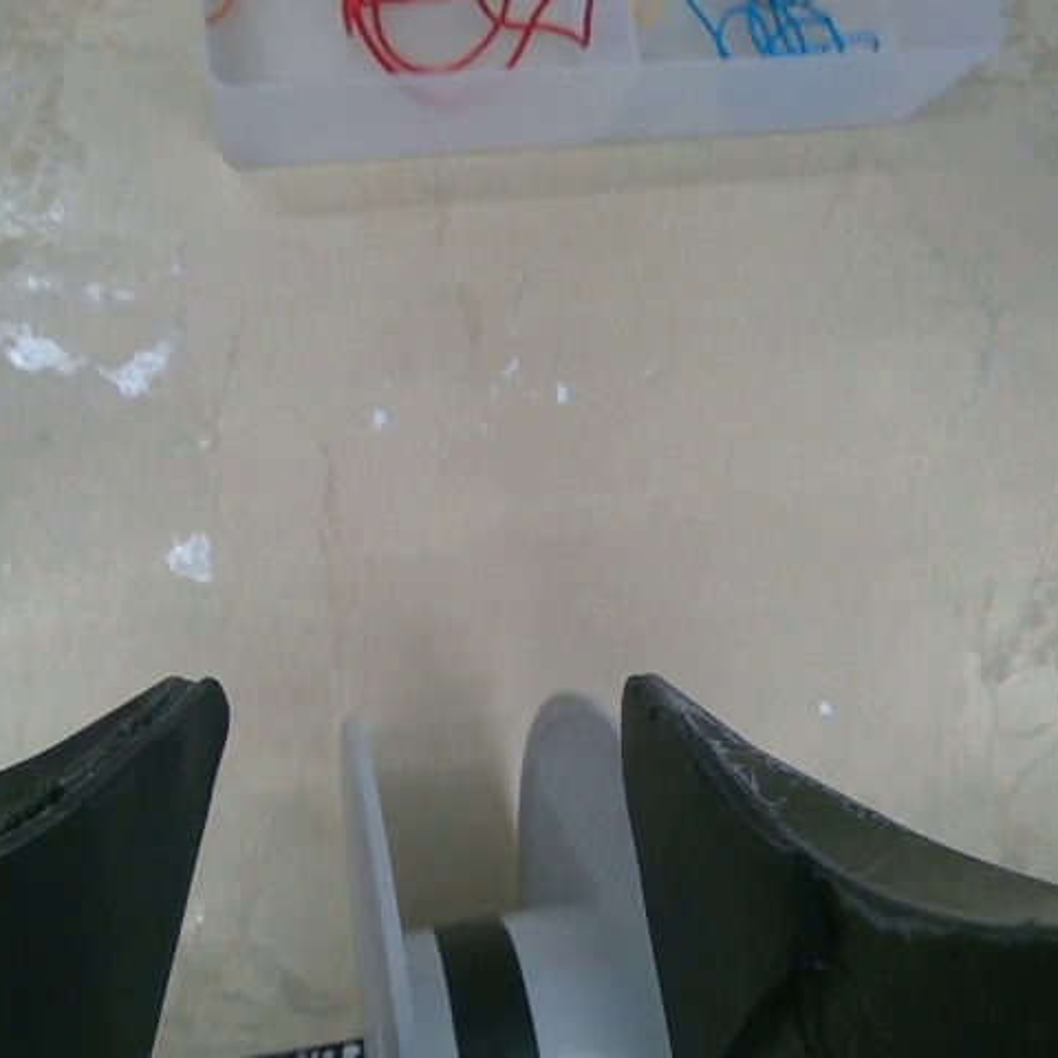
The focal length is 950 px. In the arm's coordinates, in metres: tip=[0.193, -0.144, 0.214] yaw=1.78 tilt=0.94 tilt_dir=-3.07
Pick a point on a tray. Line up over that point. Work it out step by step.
Tray: pixel (576, 120)
Going straight down, the gripper lands at: (338, 655)
Offset right in the image ≈ 0.082 m
Offset up in the image ≈ 0.198 m
Image right, in the arm's axes = (cos(yaw), sin(yaw)) = (cos(1.78), sin(1.78)) = (-0.208, 0.978)
Image up, in the arm's axes = (-sin(yaw), cos(yaw)) = (-0.978, -0.208)
Move = offset right × image right + offset up × image up = 0.082 × (-0.208, 0.978) + 0.198 × (-0.978, -0.208) = (-0.211, 0.039) m
Goal = tip + move = (0.193, -0.144) + (-0.211, 0.039) = (-0.018, -0.105) m
Length of the move = √((-0.211)² + 0.039²) = 0.215 m
Lined up before moving (within 0.02 m)? 0.215 ≥ 0.02, so no
